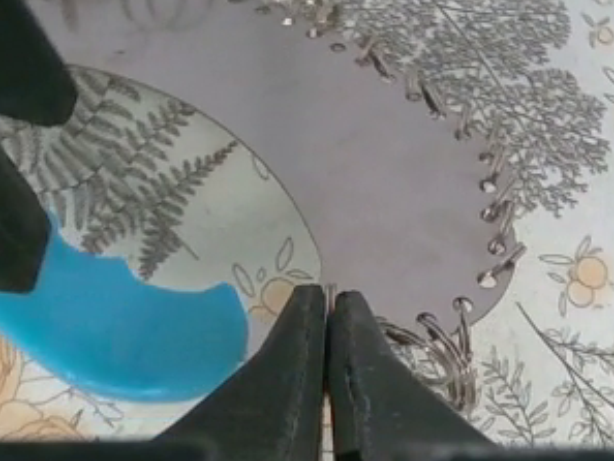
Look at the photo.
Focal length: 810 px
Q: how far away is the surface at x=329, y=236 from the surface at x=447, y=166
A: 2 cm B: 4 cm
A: B
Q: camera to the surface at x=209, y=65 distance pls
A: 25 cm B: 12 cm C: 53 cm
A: A
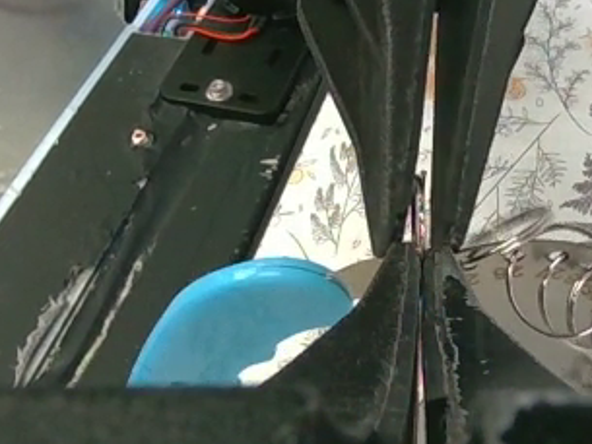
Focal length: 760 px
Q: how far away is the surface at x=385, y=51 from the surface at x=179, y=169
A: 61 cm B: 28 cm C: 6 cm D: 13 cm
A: B
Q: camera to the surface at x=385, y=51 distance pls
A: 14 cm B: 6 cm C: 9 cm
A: A
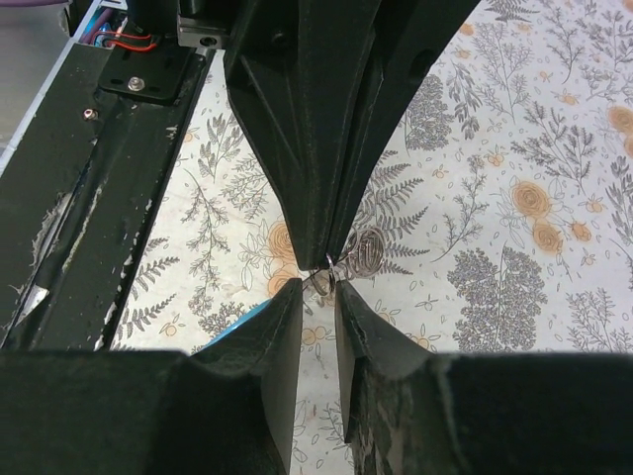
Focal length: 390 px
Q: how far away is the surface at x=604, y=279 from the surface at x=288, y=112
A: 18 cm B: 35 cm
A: B
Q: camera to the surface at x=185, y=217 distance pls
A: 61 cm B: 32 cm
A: B
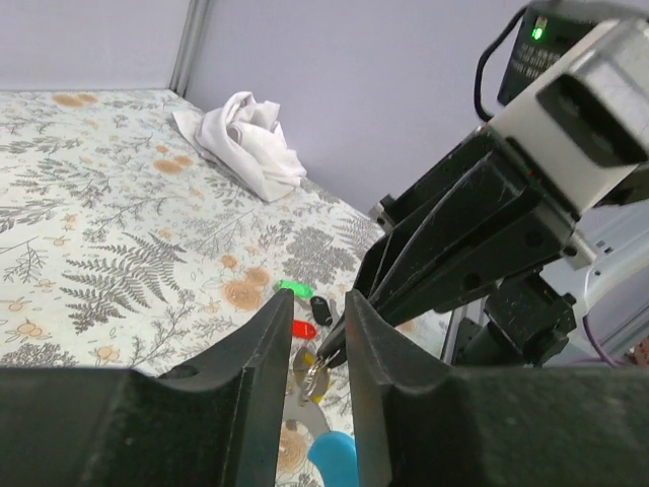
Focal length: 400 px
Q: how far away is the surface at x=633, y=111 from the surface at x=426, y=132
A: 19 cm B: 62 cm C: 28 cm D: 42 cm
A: B
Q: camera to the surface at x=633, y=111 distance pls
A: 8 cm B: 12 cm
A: B
